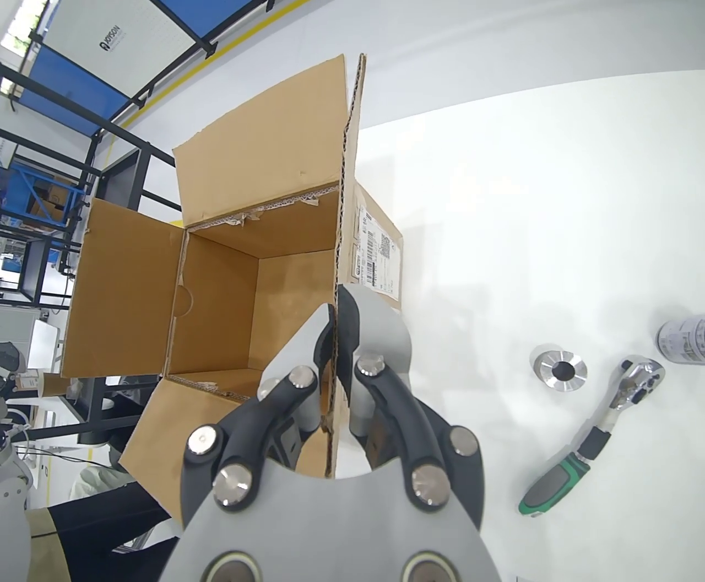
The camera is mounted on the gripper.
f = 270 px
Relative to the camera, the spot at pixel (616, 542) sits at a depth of 234 millimetres.
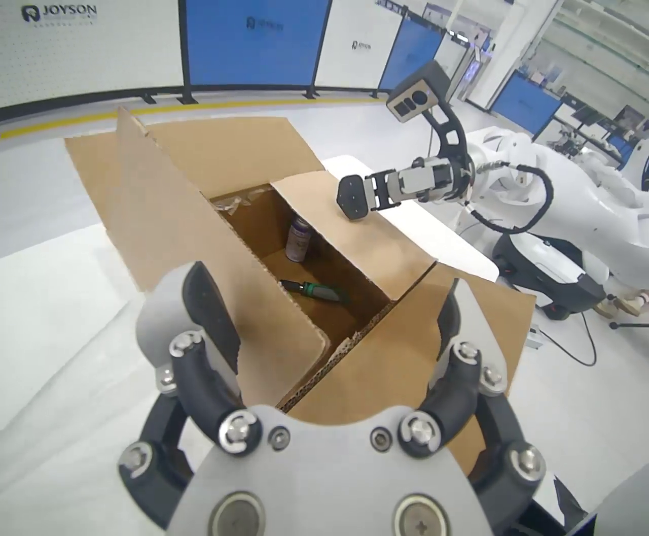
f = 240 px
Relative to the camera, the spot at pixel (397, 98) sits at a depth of 274 millimetres.
